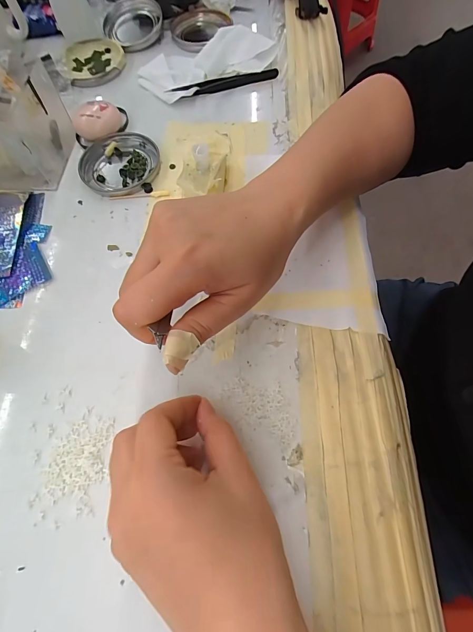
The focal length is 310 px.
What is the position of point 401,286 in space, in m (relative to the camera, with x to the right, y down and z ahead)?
(0.244, -0.044, 0.463)

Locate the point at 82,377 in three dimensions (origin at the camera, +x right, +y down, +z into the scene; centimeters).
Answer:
(-11.6, 4.7, 23.6)

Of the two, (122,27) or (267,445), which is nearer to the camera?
(267,445)

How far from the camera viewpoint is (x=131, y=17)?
1.393ft

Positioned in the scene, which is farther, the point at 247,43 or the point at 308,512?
the point at 247,43

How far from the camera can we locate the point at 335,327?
23.9 cm

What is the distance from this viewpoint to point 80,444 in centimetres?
21.6

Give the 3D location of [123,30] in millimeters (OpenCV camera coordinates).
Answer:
(-159, -400, 440)

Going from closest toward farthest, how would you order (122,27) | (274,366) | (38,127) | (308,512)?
(308,512) → (274,366) → (38,127) → (122,27)

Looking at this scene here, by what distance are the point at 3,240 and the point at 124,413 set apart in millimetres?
200

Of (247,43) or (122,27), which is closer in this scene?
(247,43)

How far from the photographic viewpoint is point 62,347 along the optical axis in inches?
9.72

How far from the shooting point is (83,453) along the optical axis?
0.700ft

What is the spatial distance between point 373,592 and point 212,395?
0.474 ft

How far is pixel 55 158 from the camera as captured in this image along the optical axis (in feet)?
1.041

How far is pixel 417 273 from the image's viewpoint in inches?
47.78

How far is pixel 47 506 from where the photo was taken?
20.4 centimetres

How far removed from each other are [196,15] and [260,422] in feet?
1.708

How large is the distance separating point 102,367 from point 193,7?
0.484 m

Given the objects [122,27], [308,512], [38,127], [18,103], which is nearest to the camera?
[308,512]

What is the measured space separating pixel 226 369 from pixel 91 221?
0.634 ft

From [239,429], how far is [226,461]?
0.051 meters

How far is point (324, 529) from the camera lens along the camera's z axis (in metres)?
0.190
